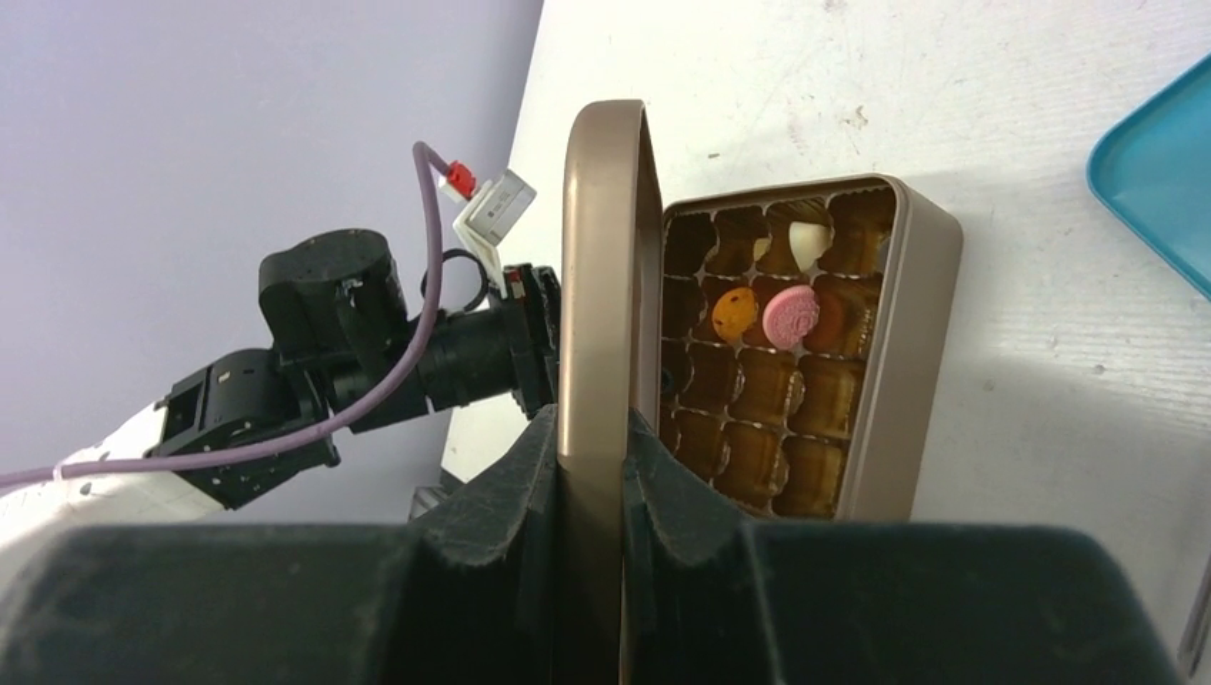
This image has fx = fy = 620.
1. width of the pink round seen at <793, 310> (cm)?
3.5cm
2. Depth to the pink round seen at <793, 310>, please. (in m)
0.346m
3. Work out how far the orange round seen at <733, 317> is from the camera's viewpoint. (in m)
0.383m
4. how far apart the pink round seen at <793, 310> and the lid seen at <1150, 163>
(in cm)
16.2cm
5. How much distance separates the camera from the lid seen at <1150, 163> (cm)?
25.6cm
